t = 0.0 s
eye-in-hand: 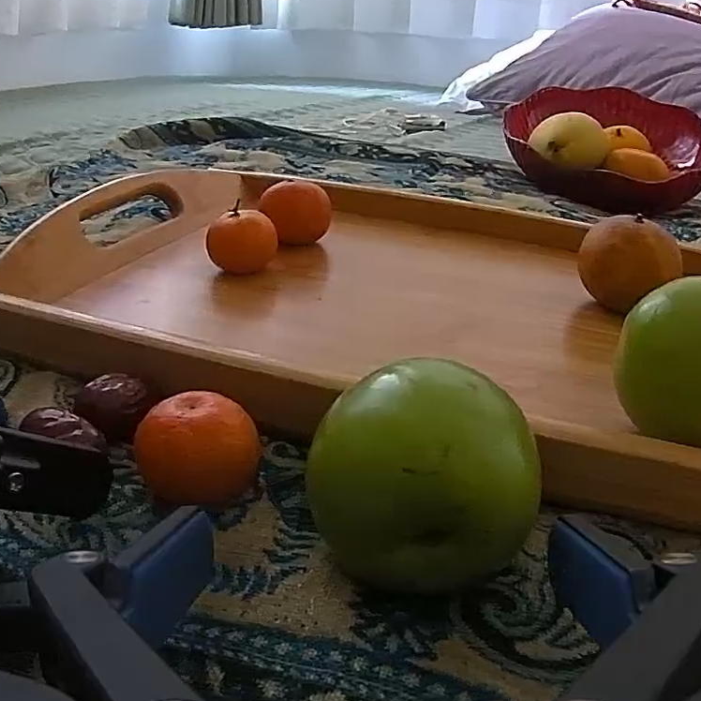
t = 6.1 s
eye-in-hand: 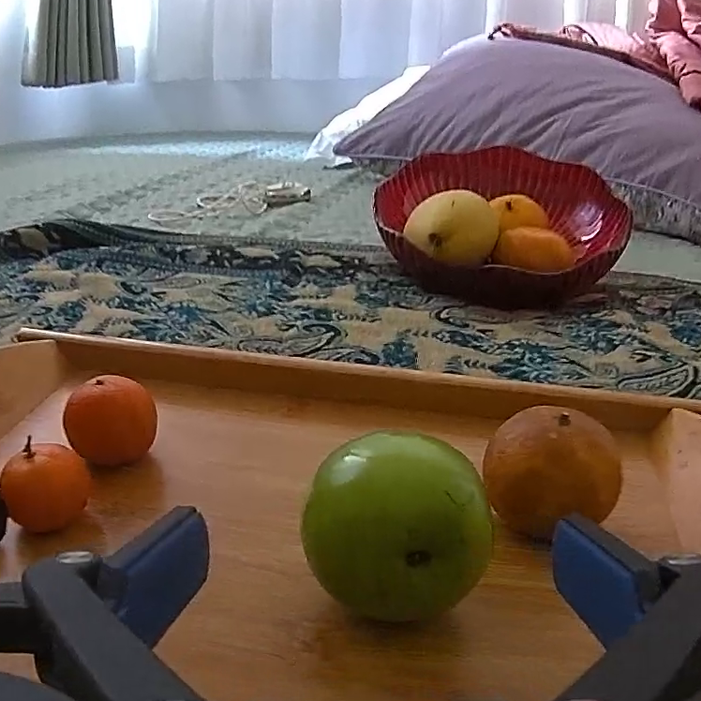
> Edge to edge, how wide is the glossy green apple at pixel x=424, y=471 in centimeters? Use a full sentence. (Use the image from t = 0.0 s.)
Measured across, the glossy green apple at pixel x=424, y=471 comes to 5.4 cm.
